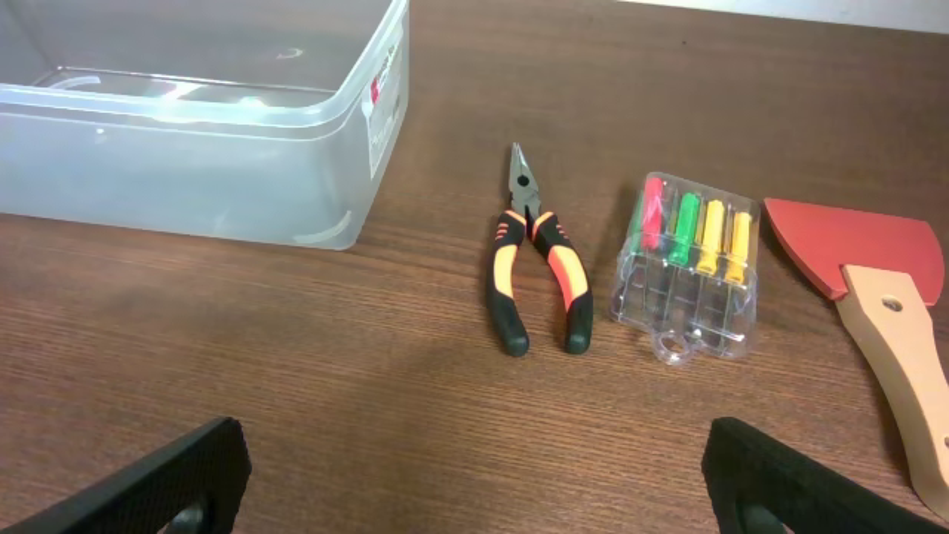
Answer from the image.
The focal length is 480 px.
Operator: With x increasing toward the image's left edge, which of the orange-and-black pliers at column 522, row 221 or the wooden handle at column 884, row 313 has the smaller x?
Robot: The wooden handle.
Operator: Would a robot that believes the wooden handle at column 884, row 313 is further left than the orange-and-black pliers at column 522, row 221 in this view be mistaken?
Robot: Yes.
